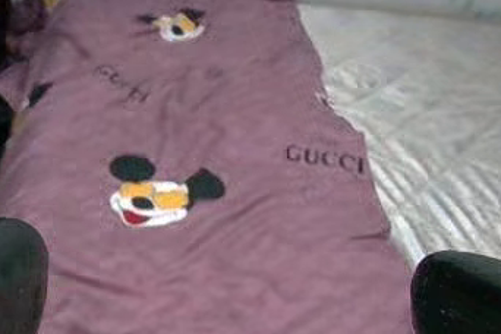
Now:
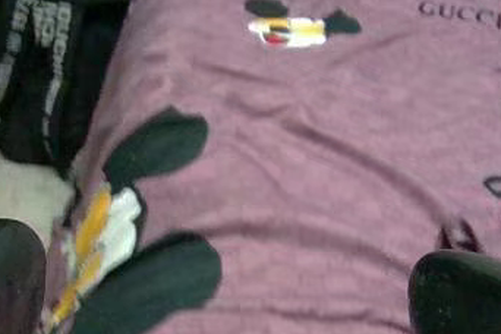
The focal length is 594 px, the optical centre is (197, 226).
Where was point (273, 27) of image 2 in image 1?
[135, 199]
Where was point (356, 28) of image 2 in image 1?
[220, 191]
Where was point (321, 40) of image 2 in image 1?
[182, 213]
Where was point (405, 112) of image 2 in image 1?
[254, 313]
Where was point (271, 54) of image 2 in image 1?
[127, 244]
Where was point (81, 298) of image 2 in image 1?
out of view
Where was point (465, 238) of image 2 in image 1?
out of view
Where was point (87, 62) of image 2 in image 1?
out of view
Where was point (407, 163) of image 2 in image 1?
out of view
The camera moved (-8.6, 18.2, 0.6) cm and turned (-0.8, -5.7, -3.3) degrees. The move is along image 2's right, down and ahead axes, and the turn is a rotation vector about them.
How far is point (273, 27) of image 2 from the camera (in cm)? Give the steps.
In image 1: (135, 199)
Lens distortion: small
With the camera's turn undone = (135, 199) rotated by (0.8, 5.7, 3.3) degrees = (196, 189)
Parallax in y = 189 - 27 = 162 px
Pixels from centre = 189 - 226 = -37 px
Depth = (focal length · move down - pixels from centre · move ahead) / parallax = (594 · 18.2 - (-37) · 0.6) / 162 = (10810.8 - (-22.2)) / 162 = 10833 / 162 = 66.9 cm
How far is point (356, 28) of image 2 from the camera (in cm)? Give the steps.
In image 1: (220, 191)
Lens distortion: small
With the camera's turn undone = (220, 191) rotated by (0.8, 5.7, 3.3) degrees = (282, 185)
Parallax in y = 185 - 28 = 157 px
Pixels from centre = 185 - 226 = -41 px
Depth = (focal length · move down - pixels from centre · move ahead) / parallax = (594 · 18.2 - (-41) · 0.6) / 157 = (10810.8 - (-24.6)) / 157 = 10835.4 / 157 = 69.0 cm
